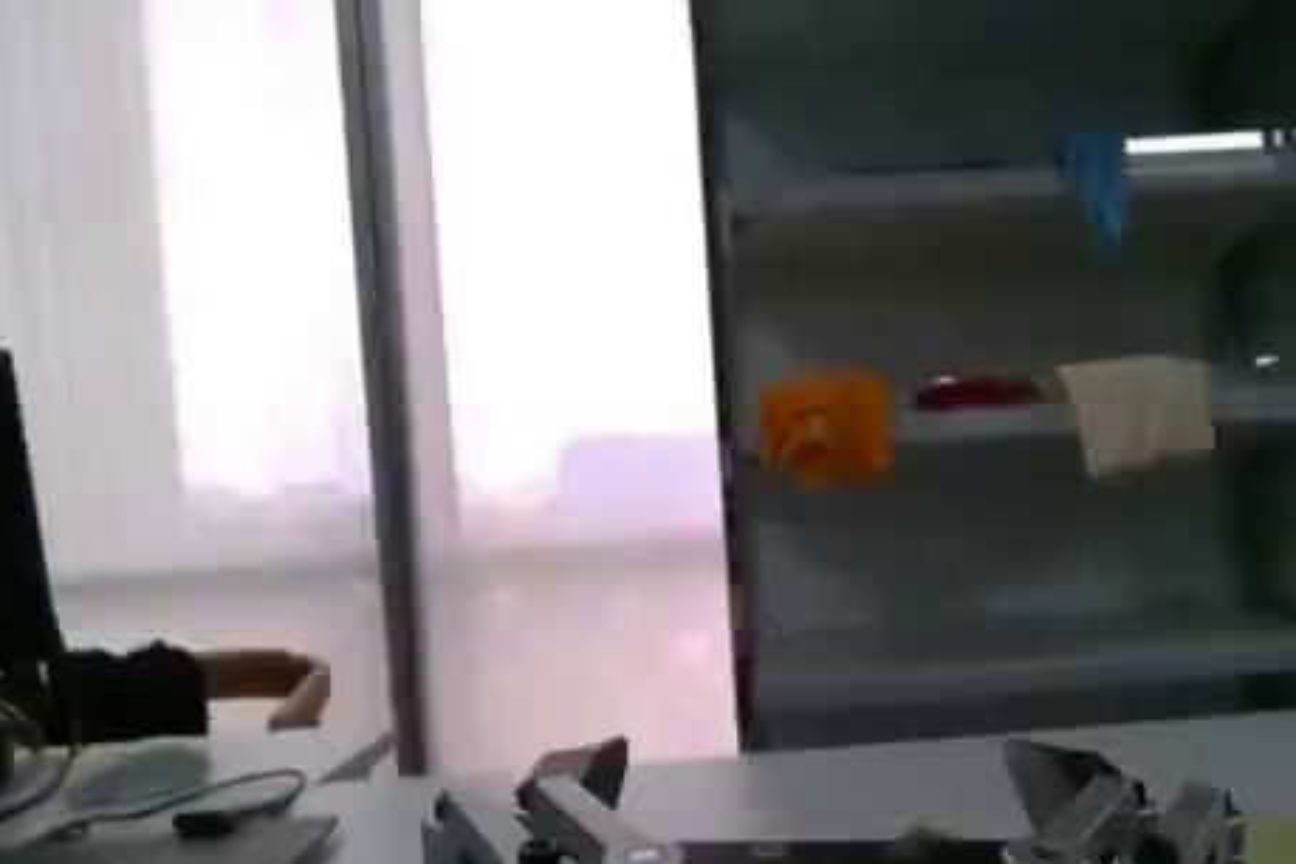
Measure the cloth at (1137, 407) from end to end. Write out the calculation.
Real size ≈ 19.8 cm
Edges: (1079, 424), (1210, 388)
Apparent size = √((1210 − 1079)² + (424 − 388)²) = 136 px
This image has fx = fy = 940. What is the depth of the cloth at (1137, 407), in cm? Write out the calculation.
Depth = focal length × real size / apparent size = 940 × 19.8 / 136 = 136.9 cm
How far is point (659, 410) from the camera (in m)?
1.868
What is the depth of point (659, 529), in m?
1.876
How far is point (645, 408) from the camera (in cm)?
187.0
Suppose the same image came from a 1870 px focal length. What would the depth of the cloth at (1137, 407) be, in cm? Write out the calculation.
Depth = focal length × real size / apparent size = 1870 × 19.8 / 136 = 272.2 cm
